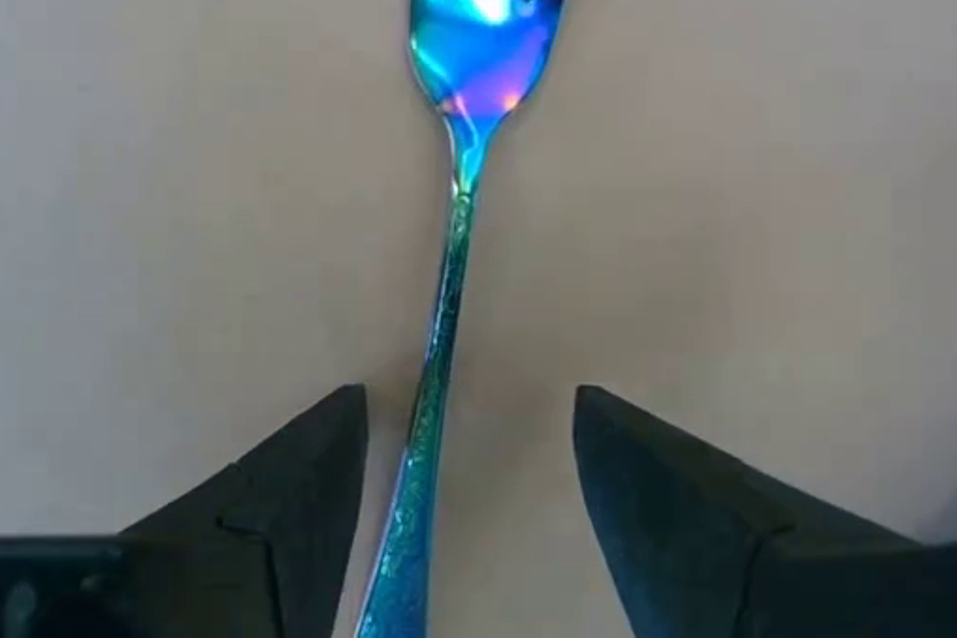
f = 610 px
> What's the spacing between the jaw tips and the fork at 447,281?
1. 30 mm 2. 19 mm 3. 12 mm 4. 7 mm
1. 30 mm
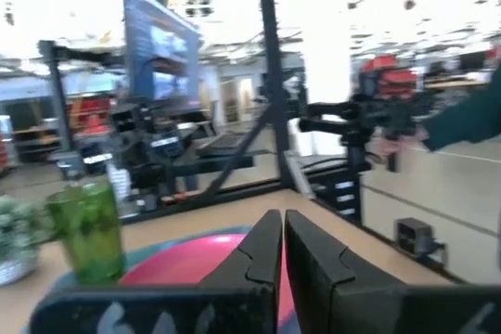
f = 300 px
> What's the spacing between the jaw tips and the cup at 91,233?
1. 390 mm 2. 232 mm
1. 390 mm
